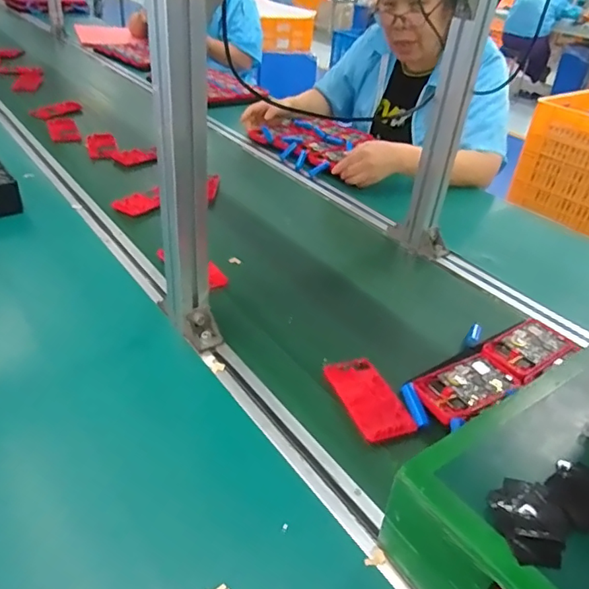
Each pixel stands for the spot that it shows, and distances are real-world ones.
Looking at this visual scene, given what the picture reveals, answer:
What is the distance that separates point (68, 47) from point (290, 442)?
6.212 feet

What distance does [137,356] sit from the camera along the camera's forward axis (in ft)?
2.006

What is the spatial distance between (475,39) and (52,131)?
3.019 feet

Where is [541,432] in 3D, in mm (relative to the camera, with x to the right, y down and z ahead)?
(210, 117, 441)

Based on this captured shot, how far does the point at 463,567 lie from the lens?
14.47 inches

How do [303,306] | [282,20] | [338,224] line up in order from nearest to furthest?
[303,306], [338,224], [282,20]

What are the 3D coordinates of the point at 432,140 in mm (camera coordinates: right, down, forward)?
(213, -238, 802)

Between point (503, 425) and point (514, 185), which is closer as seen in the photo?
point (503, 425)

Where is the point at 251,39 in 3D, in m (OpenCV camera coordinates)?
(-0.165, -0.973, 1.982)

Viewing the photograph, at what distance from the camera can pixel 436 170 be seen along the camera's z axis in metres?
0.823

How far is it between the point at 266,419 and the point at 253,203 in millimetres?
529

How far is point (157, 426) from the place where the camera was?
0.544 metres

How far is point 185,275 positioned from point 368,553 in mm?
354

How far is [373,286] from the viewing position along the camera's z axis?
0.829 meters

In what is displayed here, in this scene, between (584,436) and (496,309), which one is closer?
(584,436)

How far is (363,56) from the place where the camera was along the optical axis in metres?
1.323

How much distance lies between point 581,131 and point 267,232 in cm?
127.4

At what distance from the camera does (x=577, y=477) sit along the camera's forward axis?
0.398 meters

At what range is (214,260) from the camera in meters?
0.784

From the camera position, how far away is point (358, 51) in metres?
1.326

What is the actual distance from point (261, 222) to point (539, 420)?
59.5 centimetres

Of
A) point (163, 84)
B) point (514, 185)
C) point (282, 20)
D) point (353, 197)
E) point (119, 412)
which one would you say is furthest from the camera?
point (282, 20)

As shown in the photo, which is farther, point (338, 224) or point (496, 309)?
point (338, 224)
